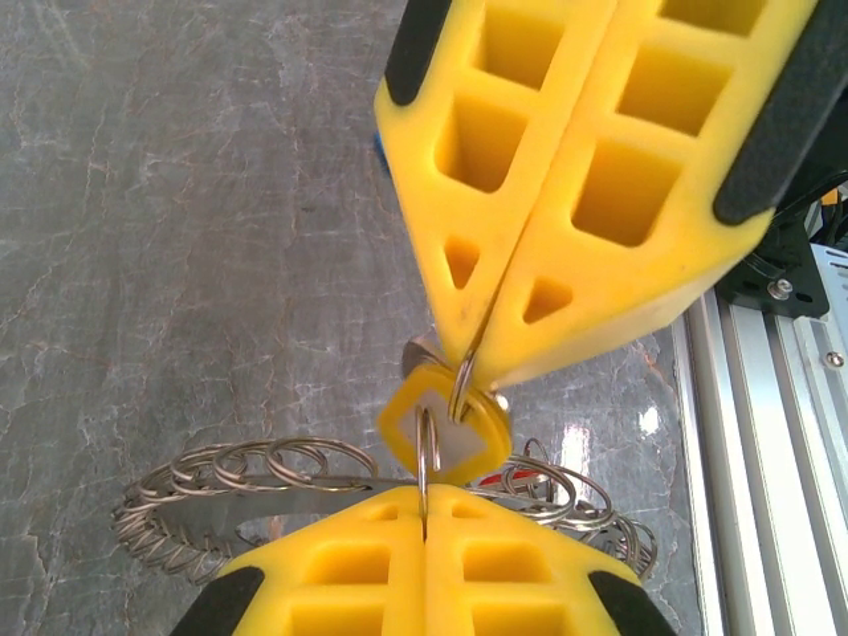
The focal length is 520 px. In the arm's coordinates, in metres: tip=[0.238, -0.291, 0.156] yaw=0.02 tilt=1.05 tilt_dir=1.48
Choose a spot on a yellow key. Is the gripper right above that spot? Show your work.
Yellow key: pixel (456, 437)
Where the gripper would land: (369, 597)
Offset right in the image ~ 0.004 m
Offset up in the image ~ 0.009 m
Image right, in the arm's axes = (cos(yaw), sin(yaw)) = (cos(0.02), sin(0.02)) = (1.000, 0.020)
Image up, in the arm's axes = (-sin(yaw), cos(yaw)) = (-0.020, 1.000)
Move = offset right * image right + offset up * image up = 0.004 * (1.000, 0.020) + 0.009 * (-0.020, 1.000) = (0.004, 0.009) m
Goal = tip + move = (0.238, -0.291) + (0.004, 0.009) = (0.242, -0.282) m
Distance to move = sqrt(0.004**2 + 0.009**2) = 0.010 m
Lined up (within 0.02 m)? 0.010 < 0.02, so yes
